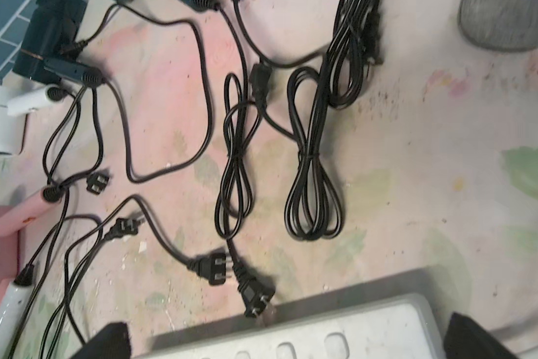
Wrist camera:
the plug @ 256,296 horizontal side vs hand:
left
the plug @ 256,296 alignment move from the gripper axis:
left 1.9 cm / down 14.5 cm
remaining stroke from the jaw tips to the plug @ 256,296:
13.2 cm
